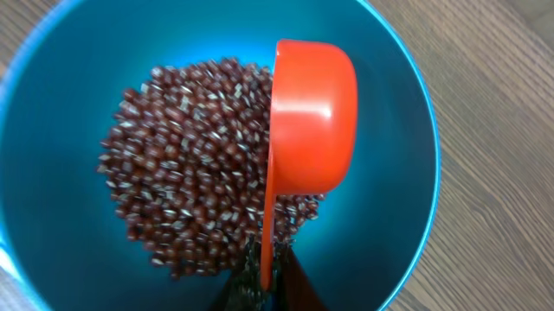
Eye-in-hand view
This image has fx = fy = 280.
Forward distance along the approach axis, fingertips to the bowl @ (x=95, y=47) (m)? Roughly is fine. approx. 0.06 metres
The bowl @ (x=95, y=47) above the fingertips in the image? yes
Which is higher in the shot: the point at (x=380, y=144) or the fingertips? the point at (x=380, y=144)
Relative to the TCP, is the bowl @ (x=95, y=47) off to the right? no
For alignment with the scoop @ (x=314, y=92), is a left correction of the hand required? no
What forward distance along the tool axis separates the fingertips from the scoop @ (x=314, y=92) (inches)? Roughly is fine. approx. 1 inch
